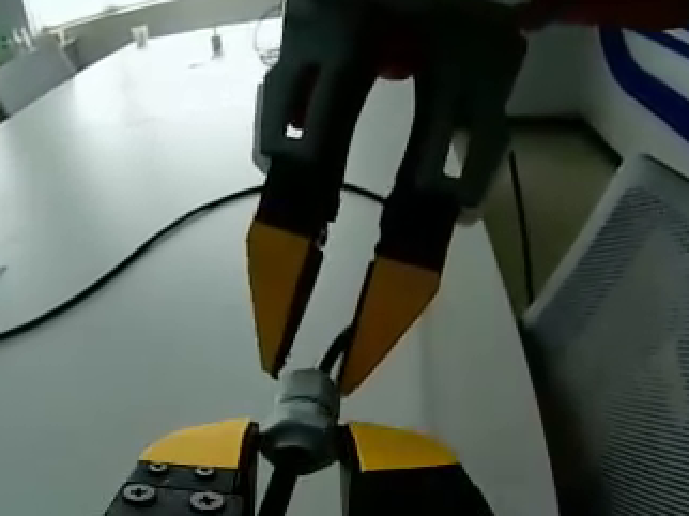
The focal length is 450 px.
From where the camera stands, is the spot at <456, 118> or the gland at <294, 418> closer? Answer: gland at <294, 418>
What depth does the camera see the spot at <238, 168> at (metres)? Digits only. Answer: 0.61
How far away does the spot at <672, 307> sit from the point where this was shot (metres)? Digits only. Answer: 0.23
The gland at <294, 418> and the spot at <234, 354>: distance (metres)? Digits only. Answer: 0.26
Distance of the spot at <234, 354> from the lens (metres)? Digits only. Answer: 0.35
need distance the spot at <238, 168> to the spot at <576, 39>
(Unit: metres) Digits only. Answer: 2.33
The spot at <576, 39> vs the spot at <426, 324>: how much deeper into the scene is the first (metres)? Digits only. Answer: 1.72
